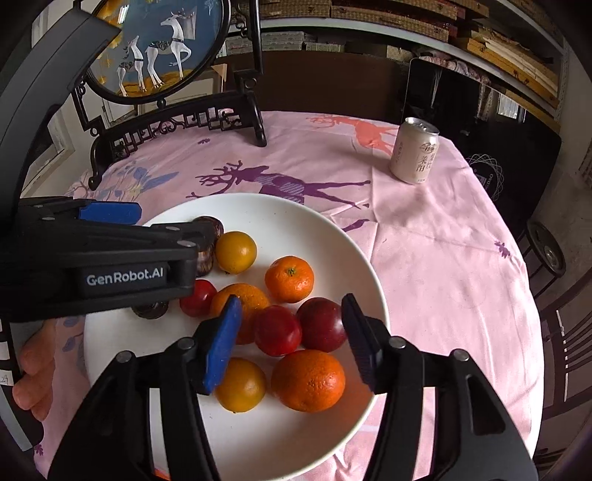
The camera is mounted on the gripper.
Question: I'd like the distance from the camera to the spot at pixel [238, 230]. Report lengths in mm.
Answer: Looks like 229 millimeters.

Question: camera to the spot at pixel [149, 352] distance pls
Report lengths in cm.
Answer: Around 15.0 centimeters.

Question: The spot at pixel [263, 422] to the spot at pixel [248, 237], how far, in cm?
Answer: I'd say 15.0 centimeters.

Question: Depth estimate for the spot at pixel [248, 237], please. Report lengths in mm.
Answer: I'd estimate 193 millimeters.

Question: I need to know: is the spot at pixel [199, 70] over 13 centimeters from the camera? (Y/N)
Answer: Y

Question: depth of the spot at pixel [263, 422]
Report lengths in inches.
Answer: Looks like 4.8 inches.

